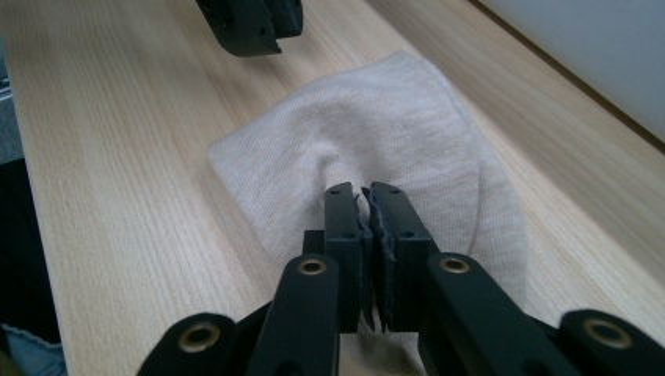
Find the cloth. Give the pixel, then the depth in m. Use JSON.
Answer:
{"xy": [392, 132], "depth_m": 0.103}

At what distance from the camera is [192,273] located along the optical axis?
0.12 m

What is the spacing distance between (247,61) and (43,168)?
9.7cm

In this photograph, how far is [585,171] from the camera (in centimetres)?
13.1

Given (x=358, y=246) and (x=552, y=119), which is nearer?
(x=358, y=246)

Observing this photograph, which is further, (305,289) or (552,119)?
(552,119)

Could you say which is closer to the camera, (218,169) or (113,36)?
(218,169)

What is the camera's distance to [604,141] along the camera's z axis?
13.6 centimetres

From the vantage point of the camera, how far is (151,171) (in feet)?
0.45

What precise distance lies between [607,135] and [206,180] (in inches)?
6.42

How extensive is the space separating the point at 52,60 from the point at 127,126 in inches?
2.54

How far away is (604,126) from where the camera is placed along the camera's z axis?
140 mm

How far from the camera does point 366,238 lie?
0.250ft

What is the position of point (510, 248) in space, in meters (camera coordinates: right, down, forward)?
(0.050, 0.017, 0.095)

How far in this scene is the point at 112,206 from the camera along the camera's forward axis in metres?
0.13

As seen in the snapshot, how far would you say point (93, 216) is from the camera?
0.13m

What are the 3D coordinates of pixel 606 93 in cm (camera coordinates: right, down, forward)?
(11.3, -3.9, 13.9)

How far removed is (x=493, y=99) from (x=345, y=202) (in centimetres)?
10.3
